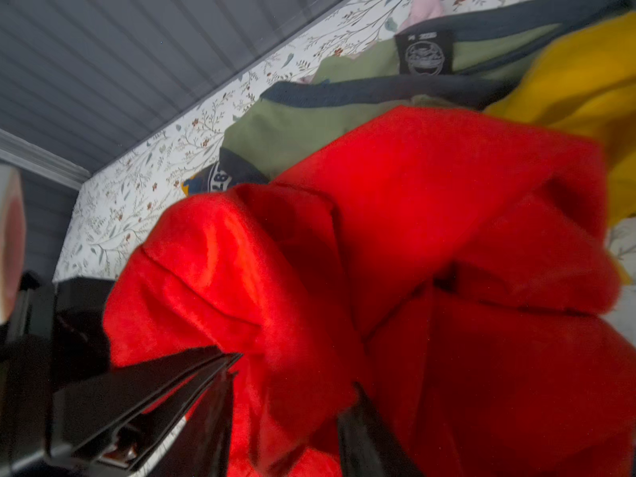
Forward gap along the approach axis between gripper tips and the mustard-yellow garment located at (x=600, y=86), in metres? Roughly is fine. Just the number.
0.06
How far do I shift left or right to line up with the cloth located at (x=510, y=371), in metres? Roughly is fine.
0.08 right
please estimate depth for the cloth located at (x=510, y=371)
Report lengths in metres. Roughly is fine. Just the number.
0.10
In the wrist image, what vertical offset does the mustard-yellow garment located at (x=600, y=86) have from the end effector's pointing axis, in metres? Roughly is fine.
0.09 up
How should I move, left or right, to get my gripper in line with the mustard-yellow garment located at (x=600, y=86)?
right
